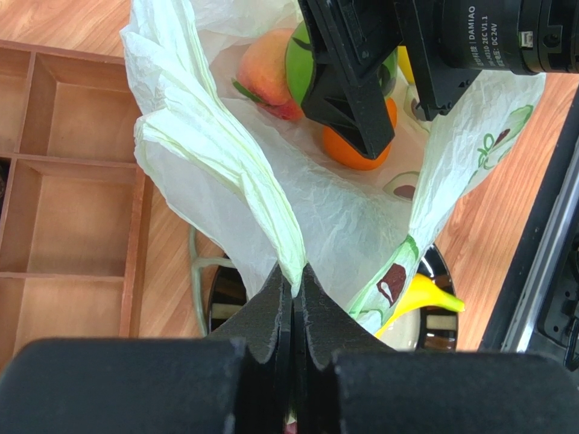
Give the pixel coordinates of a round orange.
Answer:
(349, 158)

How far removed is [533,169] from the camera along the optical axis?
43.5 cm

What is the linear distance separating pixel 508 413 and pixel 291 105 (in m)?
0.313

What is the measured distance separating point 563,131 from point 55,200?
21.63 inches

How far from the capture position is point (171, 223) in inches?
13.39

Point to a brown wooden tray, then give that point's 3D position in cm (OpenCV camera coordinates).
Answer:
(76, 208), at (-17.6, -0.7, 32.4)

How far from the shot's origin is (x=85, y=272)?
317mm

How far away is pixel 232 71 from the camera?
32.9cm

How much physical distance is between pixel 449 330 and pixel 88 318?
308mm

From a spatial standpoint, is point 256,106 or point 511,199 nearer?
point 256,106

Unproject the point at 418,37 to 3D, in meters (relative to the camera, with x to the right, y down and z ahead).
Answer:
(0.058, -0.082, 0.176)

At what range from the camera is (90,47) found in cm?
35.3

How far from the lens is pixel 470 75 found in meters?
0.206

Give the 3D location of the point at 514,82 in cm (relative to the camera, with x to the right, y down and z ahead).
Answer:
(12.4, -7.4, 21.2)

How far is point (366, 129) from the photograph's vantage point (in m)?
0.210

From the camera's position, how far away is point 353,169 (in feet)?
1.120

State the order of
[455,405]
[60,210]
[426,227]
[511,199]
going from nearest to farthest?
[455,405], [426,227], [60,210], [511,199]

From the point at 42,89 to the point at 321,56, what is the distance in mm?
243

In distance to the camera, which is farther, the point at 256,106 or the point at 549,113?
the point at 549,113
